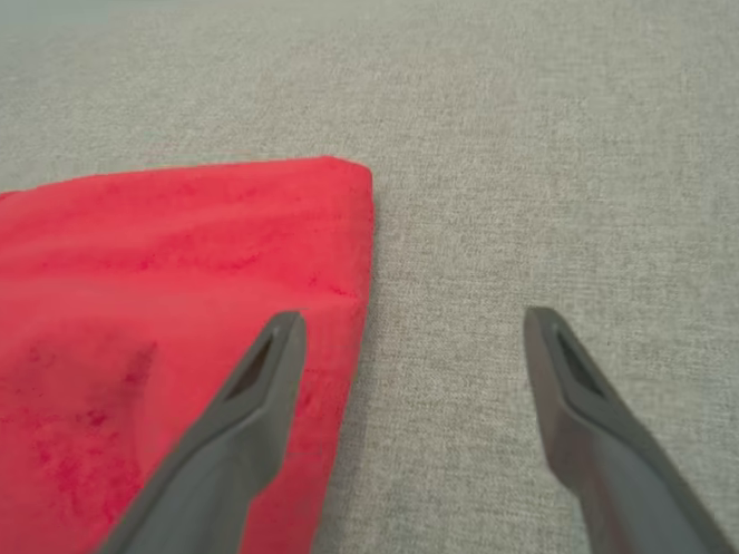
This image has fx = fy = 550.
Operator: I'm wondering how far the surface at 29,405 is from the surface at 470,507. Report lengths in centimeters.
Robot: It's about 13 cm.
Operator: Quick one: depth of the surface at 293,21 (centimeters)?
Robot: That's 34 cm.
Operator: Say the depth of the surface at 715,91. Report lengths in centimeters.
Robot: It's 22 cm away.
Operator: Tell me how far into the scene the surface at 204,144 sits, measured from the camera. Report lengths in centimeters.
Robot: I'd estimate 27 cm.
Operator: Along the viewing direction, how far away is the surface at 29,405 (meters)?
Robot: The camera is 0.16 m from the surface at 29,405.
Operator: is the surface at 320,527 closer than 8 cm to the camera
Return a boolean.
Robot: false
